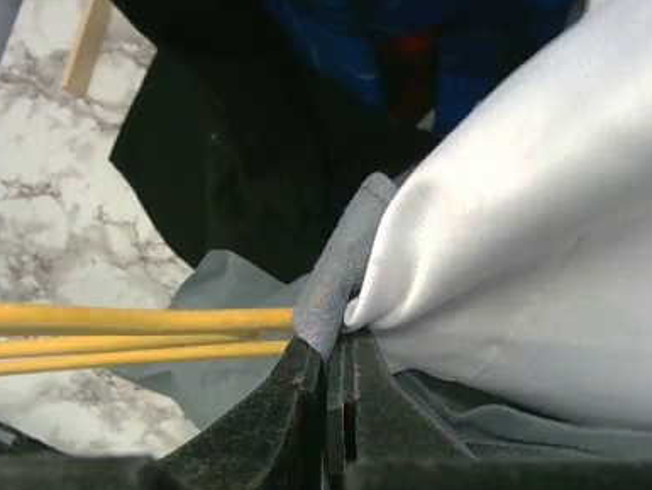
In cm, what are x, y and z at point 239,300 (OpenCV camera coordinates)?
(-6.3, 4.1, 49.8)

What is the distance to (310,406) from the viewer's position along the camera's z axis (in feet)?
0.323

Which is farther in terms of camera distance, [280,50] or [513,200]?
[280,50]

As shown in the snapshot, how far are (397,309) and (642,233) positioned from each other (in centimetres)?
6.3

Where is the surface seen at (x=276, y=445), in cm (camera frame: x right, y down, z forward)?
(-0.6, 2.4, 8.1)

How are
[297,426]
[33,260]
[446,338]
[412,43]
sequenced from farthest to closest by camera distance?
[33,260] > [412,43] > [446,338] > [297,426]

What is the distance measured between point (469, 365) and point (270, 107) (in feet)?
0.813

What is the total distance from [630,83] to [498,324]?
0.062 metres

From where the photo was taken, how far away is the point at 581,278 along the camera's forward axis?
0.515 feet

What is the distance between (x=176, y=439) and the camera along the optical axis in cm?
53.4

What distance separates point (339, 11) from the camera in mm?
296

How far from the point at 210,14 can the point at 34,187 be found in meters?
0.481

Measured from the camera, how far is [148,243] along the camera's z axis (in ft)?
1.987

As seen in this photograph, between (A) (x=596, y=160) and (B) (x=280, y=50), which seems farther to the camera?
(B) (x=280, y=50)

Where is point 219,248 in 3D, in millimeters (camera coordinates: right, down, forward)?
(-84, 3, 538)

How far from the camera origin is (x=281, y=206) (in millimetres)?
479

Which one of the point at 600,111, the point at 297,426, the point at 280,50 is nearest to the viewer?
the point at 297,426

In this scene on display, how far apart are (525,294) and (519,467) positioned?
12.8cm

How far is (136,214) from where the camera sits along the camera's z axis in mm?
622

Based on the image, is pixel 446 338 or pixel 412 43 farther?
pixel 412 43

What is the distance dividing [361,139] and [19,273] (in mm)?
422

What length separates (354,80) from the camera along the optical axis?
1.217ft

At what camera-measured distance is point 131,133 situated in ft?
2.104
